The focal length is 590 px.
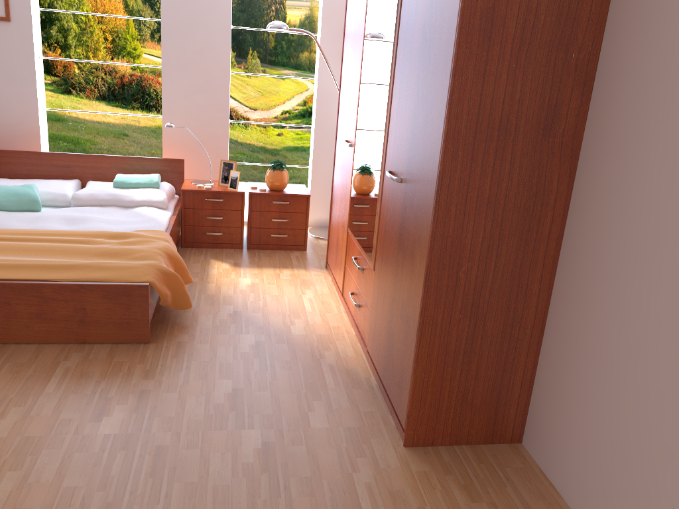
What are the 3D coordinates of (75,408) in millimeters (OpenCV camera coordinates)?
(-995, 582, 2220)

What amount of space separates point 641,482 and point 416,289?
0.88 metres

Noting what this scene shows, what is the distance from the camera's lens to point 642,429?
62.6 inches

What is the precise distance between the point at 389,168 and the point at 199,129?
8.60ft

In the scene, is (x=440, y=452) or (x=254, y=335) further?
(x=254, y=335)

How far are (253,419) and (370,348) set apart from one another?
2.29ft

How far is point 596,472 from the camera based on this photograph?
5.85ft

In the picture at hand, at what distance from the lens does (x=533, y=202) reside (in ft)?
6.34

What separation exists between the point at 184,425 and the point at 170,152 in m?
2.97

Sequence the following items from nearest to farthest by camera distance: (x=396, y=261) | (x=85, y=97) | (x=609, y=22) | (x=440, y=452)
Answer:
(x=609, y=22) → (x=440, y=452) → (x=396, y=261) → (x=85, y=97)

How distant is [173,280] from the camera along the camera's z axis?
292 cm

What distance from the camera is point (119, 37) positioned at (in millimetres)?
6209

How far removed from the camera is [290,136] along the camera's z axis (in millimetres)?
6673

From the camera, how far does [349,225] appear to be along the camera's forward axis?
3.24 metres

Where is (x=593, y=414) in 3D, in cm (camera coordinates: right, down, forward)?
(78, 49, 180)

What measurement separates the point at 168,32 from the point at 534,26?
337 centimetres

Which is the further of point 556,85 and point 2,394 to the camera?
point 2,394

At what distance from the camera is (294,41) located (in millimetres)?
6369

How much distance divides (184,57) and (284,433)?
3286 millimetres

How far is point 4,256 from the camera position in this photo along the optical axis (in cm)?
281

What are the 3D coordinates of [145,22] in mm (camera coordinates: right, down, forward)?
(-2051, -2451, 6219)

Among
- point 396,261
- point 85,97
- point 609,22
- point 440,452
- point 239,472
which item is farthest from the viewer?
point 85,97

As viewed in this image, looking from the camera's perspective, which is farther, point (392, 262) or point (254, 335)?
point (254, 335)
